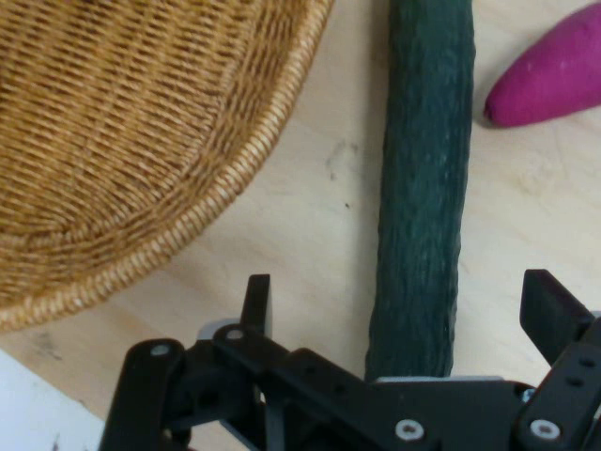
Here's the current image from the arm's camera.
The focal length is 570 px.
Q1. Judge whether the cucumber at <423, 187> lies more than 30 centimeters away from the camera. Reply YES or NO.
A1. NO

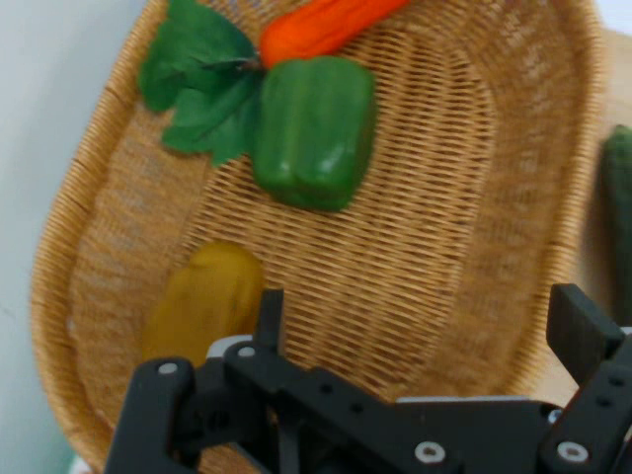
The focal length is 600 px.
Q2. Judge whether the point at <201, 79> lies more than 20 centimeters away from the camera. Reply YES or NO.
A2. YES

